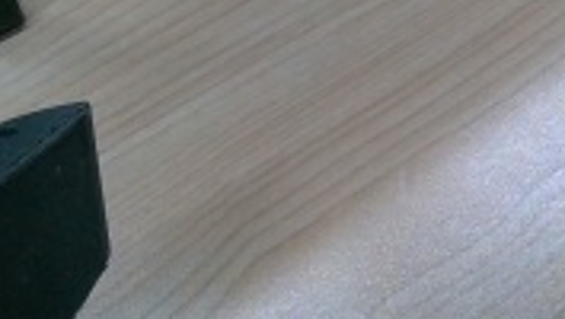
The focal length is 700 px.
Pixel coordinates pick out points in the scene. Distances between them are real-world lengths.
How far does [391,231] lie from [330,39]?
0.174 feet

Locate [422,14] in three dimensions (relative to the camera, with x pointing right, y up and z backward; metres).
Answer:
(0.033, 0.034, -0.159)

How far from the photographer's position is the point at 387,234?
0.129m

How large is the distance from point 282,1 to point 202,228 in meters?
0.064

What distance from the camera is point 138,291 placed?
5.36 inches

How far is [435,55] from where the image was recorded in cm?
15.1

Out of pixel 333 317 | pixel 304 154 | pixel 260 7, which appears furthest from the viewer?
pixel 260 7

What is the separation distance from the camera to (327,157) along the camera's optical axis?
5.61 inches

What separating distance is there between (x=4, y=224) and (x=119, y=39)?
11.2cm

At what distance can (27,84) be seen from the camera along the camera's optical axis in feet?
0.579

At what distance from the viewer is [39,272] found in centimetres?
8.0

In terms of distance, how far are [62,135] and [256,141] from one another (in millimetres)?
69

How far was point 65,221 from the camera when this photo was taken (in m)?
0.084

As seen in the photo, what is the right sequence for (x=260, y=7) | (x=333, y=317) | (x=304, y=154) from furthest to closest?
(x=260, y=7), (x=304, y=154), (x=333, y=317)

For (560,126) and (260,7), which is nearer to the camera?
(560,126)

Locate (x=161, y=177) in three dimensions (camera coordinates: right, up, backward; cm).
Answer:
(-2.5, -0.3, -15.0)

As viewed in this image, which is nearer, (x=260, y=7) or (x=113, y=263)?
(x=113, y=263)

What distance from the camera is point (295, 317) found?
12.5 cm

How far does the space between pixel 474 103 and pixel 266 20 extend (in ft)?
0.187

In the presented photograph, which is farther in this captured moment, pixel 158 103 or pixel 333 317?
pixel 158 103

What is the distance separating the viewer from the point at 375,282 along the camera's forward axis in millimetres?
125

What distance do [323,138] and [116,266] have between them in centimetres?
4.7

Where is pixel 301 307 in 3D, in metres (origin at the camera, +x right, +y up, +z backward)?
(0.004, -0.026, -0.126)
